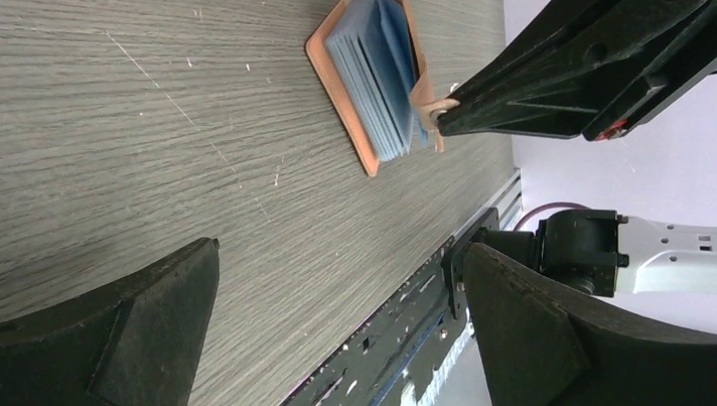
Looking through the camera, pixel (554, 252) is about 44.0 centimetres away.
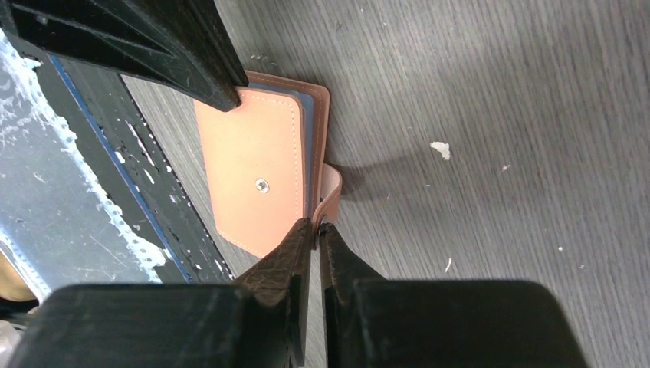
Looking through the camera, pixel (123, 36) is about 11.6 centimetres away.
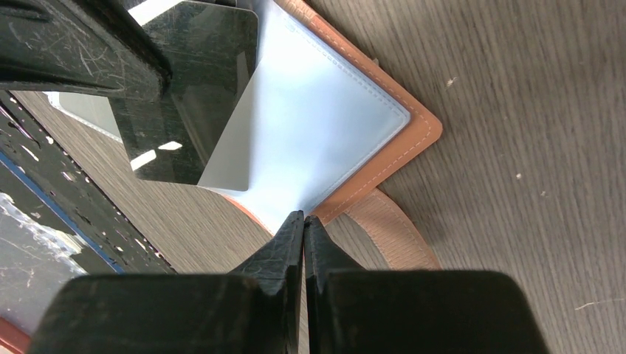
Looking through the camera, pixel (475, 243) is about 14.0 centimetres away.
